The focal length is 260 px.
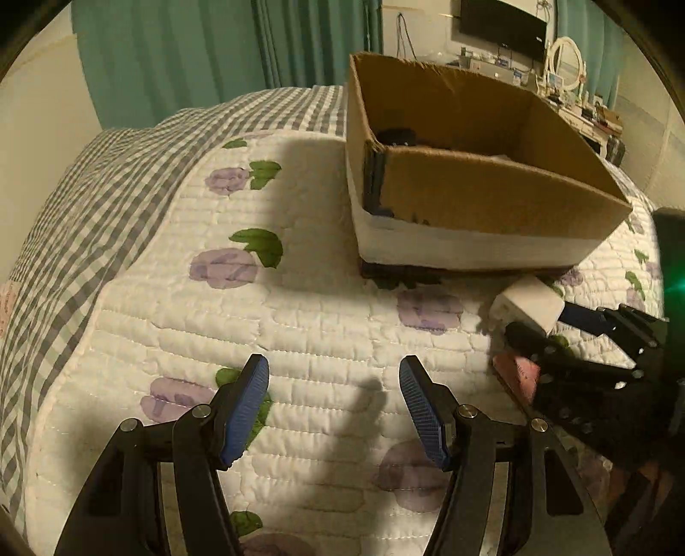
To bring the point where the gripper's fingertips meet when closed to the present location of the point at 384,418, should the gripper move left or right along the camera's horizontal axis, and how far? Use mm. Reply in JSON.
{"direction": "right", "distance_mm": 28}

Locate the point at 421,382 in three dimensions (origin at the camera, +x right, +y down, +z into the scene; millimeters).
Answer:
(35, 35, 96)

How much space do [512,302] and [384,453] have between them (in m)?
0.129

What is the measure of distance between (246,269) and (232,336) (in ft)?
0.157

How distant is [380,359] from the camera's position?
14.5 centimetres

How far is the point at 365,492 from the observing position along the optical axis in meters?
0.105

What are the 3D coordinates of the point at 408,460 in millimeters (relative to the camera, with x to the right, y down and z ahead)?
(40, 89, 114)

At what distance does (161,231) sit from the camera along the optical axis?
18.3 cm

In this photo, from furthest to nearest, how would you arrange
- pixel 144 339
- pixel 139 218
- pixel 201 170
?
1. pixel 201 170
2. pixel 139 218
3. pixel 144 339

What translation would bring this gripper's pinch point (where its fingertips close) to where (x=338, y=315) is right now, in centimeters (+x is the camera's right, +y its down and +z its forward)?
(0.3, -2.1, 2.5)

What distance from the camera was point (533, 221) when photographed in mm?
117

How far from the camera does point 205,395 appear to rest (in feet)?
0.399

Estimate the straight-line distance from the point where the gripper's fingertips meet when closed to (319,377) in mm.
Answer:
13

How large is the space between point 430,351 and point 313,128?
0.893 feet

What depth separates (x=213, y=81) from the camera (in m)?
0.969

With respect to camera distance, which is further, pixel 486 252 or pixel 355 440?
pixel 486 252

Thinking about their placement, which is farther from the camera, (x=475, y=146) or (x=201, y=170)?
(x=475, y=146)

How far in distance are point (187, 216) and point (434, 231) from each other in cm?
19.0

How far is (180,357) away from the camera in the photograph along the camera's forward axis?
0.417 ft

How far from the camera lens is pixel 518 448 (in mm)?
61

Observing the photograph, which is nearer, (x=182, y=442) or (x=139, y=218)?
(x=182, y=442)

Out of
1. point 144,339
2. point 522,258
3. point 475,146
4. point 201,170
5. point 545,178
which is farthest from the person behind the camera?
point 475,146

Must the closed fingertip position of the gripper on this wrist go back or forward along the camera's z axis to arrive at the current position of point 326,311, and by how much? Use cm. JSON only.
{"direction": "forward", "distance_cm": 2.6}

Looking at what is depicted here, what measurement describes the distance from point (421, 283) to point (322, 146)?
17.7cm

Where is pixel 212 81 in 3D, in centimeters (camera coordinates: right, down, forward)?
(-64.8, -113.1, 96.0)

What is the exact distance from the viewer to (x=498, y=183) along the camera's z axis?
0.323 feet

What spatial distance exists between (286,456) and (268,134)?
30.6 centimetres
